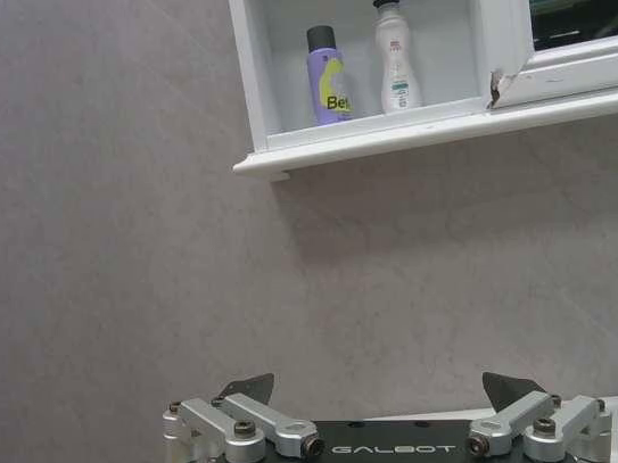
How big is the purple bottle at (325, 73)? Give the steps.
Physical size ≈ 11.7 cm
Edge pixels: (317, 26), (335, 122)
Apparent size = √((335 - 317)² + (122 - 26)²) = 98 px
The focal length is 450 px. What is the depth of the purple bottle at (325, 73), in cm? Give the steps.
Depth = focal length · physical size / apparent size = 450 · 11.7 / 98 = 53.7 cm
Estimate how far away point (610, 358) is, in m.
0.605
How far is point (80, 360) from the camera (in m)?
0.721
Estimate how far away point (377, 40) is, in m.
0.547
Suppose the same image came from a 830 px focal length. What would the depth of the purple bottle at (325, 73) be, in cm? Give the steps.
Depth = focal length · physical size / apparent size = 830 · 11.7 / 98 = 99.1 cm
